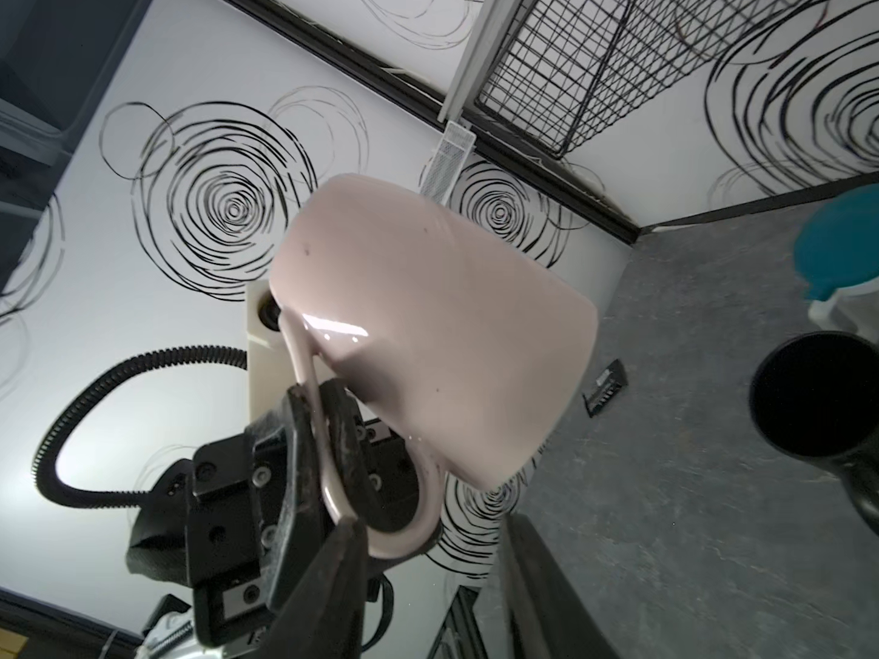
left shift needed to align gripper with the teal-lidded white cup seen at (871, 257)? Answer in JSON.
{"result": false}

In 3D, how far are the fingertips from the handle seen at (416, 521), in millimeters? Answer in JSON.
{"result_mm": 41}

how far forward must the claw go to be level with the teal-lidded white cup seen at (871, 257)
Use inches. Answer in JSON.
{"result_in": 9}

